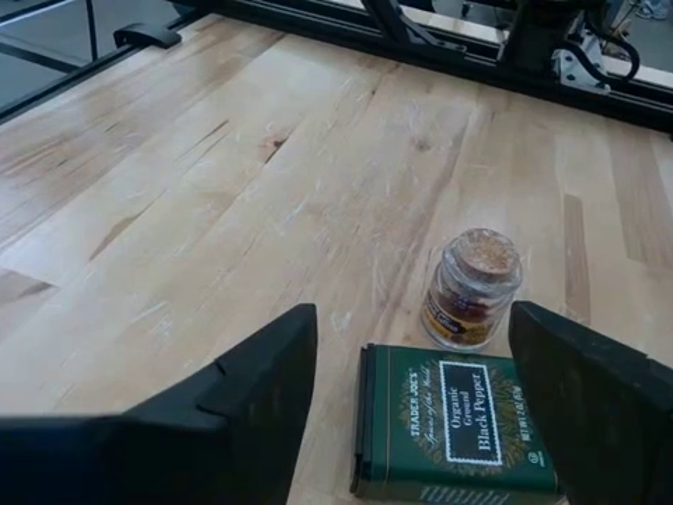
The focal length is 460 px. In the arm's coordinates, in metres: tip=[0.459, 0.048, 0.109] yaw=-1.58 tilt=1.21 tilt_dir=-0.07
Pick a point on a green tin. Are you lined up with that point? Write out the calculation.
Green tin: at (449, 448)
Going straight down, the gripper lands at: (367, 471)
Gap right in the picture ≈ 0.031 m
Gap up in the picture ≈ 0.009 m
Picture right, in the arm's axes = (cos(yaw), sin(yaw)) = (cos(-1.58), sin(-1.58)) = (-0.009, -1.000)
Picture up, in the arm's axes = (-sin(yaw), cos(yaw)) = (1.000, -0.009)
Move = gap right × picture right + gap up × picture up = 0.031 × (-0.009, -1.000) + 0.009 × (1.000, -0.009) = (0.009, -0.031) m
Goal = tip + move = (0.459, 0.048) + (0.009, -0.031) = (0.468, 0.017) m
Length of the move = √(0.009² + (-0.031)²) = 0.032 m
Lined up (within 0.02 m)? 0.032 ≥ 0.02, so no
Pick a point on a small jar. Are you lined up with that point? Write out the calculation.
Small jar: at (477, 279)
Going straight down, the gripper lands at: (367, 471)
Gap right in the picture ≈ 0.047 m
Gap up in the picture ≈ 0.078 m
Picture right, in the arm's axes = (cos(yaw), sin(yaw)) = (cos(-1.58), sin(-1.58)) = (-0.009, -1.000)
Picture up, in the arm's axes = (-sin(yaw), cos(yaw)) = (1.000, -0.009)
Move = gap right × picture right + gap up × picture up = 0.047 × (-0.009, -1.000) + 0.078 × (1.000, -0.009) = (0.078, -0.048) m
Goal = tip + move = (0.459, 0.048) + (0.078, -0.048) = (0.537, 0.000) m
Length of the move = √(0.078² + (-0.048)²) = 0.092 m
Lined up (within 0.02 m)? 0.092 ≥ 0.02, so no
